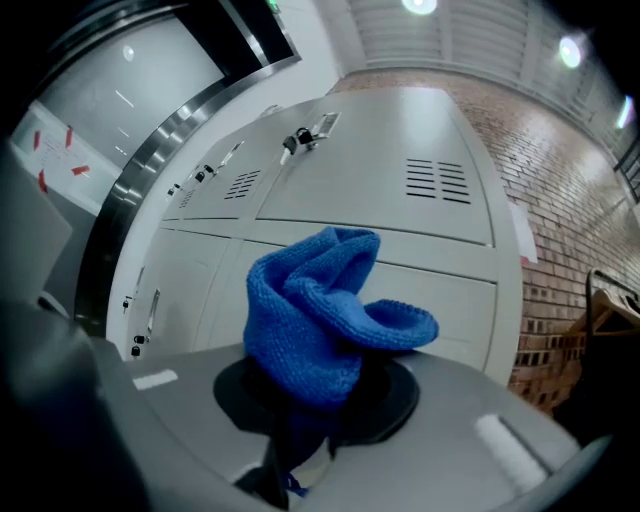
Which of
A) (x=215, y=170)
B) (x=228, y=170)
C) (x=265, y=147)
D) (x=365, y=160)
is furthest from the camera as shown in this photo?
(x=215, y=170)

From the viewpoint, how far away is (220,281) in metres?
0.169

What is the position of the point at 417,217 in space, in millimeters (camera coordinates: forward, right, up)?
(118, 84, 33)

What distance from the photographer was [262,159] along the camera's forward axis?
254mm

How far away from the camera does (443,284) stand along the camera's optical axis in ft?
0.305

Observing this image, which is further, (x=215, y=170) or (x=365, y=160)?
(x=215, y=170)

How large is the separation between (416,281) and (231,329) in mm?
181

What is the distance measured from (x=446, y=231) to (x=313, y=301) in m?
0.123

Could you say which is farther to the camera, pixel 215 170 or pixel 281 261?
pixel 215 170

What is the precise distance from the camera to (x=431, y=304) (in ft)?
0.300

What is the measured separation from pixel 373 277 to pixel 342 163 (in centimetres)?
14.8

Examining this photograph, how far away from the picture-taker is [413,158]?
5.61 inches

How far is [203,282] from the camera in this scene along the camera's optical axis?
0.181m

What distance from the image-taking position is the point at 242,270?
0.162m

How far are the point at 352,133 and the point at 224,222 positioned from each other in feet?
0.806

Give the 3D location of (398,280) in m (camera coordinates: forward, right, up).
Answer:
(0.106, 0.058, -0.019)

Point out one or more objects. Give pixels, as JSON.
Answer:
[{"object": "cloth", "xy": [320, 311]}]

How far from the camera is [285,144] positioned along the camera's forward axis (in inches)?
6.83
